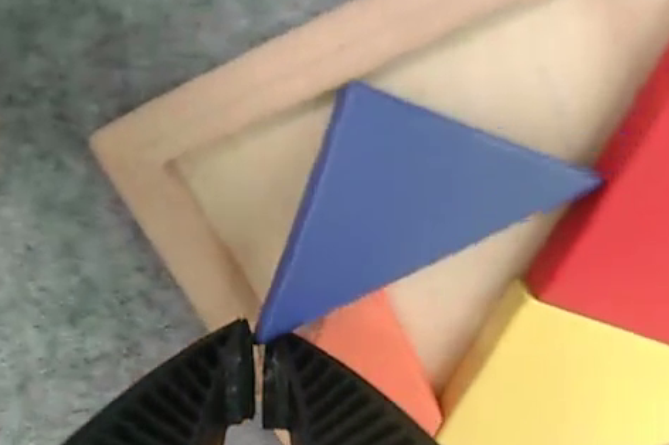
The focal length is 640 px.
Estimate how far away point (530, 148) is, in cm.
11.6
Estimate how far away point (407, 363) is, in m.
0.142
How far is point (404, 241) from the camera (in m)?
0.122
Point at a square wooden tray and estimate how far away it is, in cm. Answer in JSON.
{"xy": [527, 33], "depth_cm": 11.2}
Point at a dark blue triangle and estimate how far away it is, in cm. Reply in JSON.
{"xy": [408, 186], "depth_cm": 11.8}
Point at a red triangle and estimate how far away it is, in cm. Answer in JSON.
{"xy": [648, 257], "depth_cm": 12.3}
